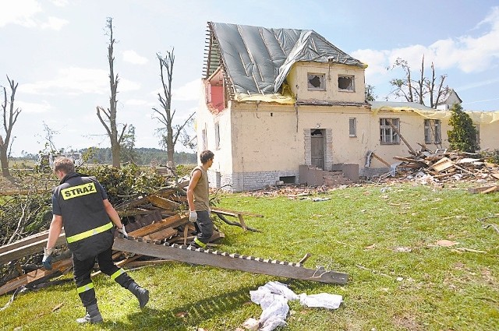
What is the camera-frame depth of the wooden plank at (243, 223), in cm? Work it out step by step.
Opposite edges: (239, 213), (246, 230)
Physical size across the view ≈ 43.0 cm
Size in the image = √((246 − 239)² + (230 − 213)²) = 18 px
Focal length ≈ 330 px
Depth = focal length × physical size / size in the image = 330 × 43.0 / 18 = 788.3 cm
